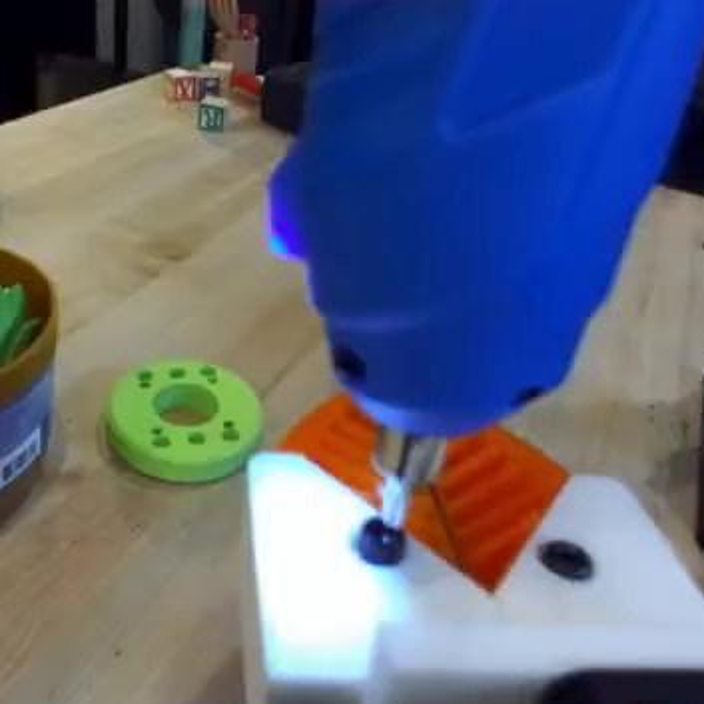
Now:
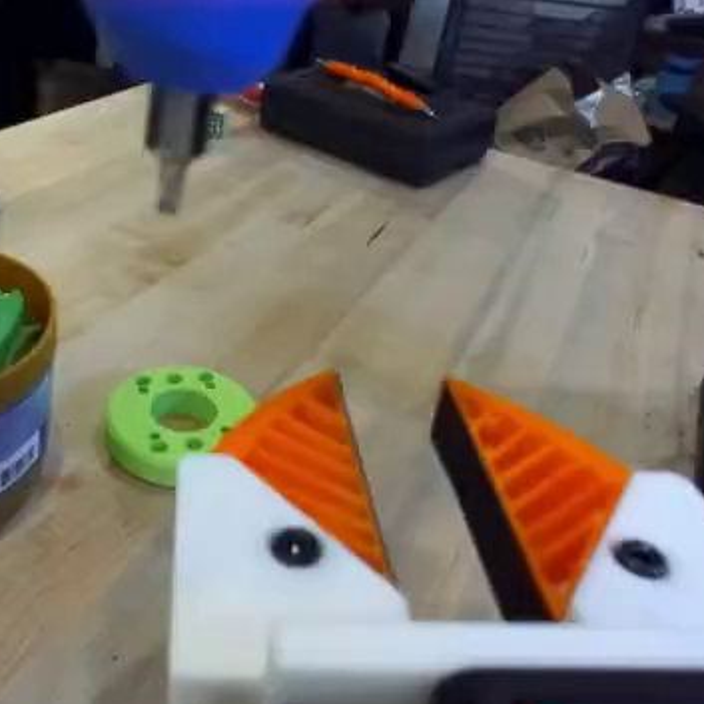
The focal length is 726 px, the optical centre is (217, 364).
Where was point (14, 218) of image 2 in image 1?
[15, 213]
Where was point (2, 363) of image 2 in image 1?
[4, 359]
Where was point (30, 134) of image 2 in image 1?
[30, 128]
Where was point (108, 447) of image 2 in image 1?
[110, 442]
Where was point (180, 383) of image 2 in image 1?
[182, 378]
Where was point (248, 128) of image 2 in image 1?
[248, 121]
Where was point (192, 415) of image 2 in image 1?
[194, 410]
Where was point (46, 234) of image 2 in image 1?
[47, 229]
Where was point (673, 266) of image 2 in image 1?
[676, 258]
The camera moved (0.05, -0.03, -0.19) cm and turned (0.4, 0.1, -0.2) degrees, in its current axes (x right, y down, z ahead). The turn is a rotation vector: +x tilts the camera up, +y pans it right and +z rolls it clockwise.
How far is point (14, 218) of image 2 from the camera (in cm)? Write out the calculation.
Same point in image 1: (15, 213)
Lens distortion: small
Without the rotation = (15, 213) rotated by (-0.4, -0.1, 0.2) degrees = (14, 218)
Parallax in x = 14 - 14 = 0 px, too small to triangulate
Depth ≈ 62.8 cm
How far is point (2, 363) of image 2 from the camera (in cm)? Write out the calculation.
Same point in image 1: (4, 359)
Lens distortion: small
Without the rotation = (4, 359) rotated by (-0.4, -0.1, 0.2) degrees = (3, 363)
Parallax in x = 3 - 2 = 1 px, too small to triangulate
Depth ≈ 32.7 cm
